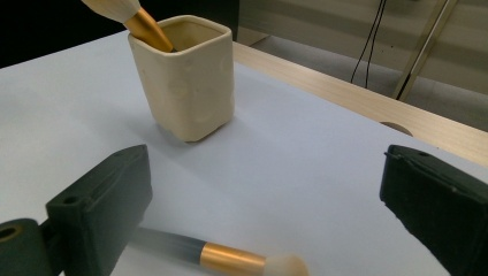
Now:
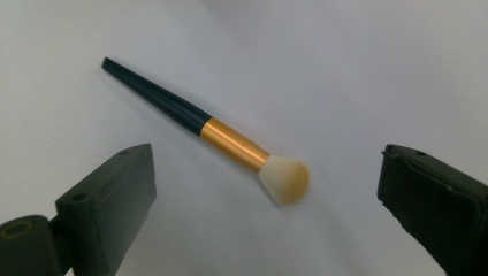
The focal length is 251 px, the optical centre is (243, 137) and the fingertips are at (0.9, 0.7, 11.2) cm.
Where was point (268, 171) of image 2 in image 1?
[269, 269]
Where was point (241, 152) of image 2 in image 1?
[240, 263]
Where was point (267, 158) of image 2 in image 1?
[265, 260]
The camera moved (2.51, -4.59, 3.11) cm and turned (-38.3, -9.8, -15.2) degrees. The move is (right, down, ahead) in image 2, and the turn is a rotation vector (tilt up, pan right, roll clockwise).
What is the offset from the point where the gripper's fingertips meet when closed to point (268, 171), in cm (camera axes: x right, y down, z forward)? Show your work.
Match in image 1: (269, 269)
Lens distortion: small
Without the rotation = (269, 269) rotated by (38.3, 9.8, 15.2) degrees = (298, 100)
Shift in y = 100 - 171 = -71 px
Pixels from centre = 100 - 137 = -37 px
Depth = (focal length * move down - pixels from centre * move ahead) / shift = (251 * (-4.59) - (-37) * 3.11) / (-71) = (-1152.09 - (-115.07)) / (-71) = -1037.02 / (-71) = 14.6 cm
Right of the camera = (x - centre x) * depth / focal length = (268 - 243) * 14.6 / 251 = 1.5 cm
Down from the camera = (y - centre y) * depth / focal length = (171 - 137) * 14.6 / 251 = 2.0 cm
Offset = (right, down, depth) - fingertips = (1.5, 2.0, 14.6) - (0.9, 0.7, 11.2) = (0.6, 1.3, 3.4) cm
Between the fingers? no
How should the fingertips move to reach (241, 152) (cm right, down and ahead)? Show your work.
Match in image 1: (240, 263)
Lens distortion: small
Without the rotation = (240, 263) rotated by (38.3, 9.8, 15.2) degrees = (274, 88)
Shift in y = 88 - 152 = -64 px
Pixels from centre = 88 - 137 = -49 px
Depth = (focal length * move down - pixels from centre * move ahead) / shift = (251 * (-4.59) - (-49) * 3.11) / (-64) = (-1152.09 - (-152.39)) / (-64) = -999.7 / (-64) = 15.6 cm
Right of the camera = (x - centre x) * depth / focal length = (241 - 243) * 15.6 / 251 = -0.1 cm
Down from the camera = (y - centre y) * depth / focal length = (152 - 137) * 15.6 / 251 = 0.9 cm
Offset = (right, down, depth) - fingertips = (-0.1, 0.9, 15.6) - (0.9, 0.7, 11.2) = (-1.0, 0.2, 4.4) cm
Between the fingers? no
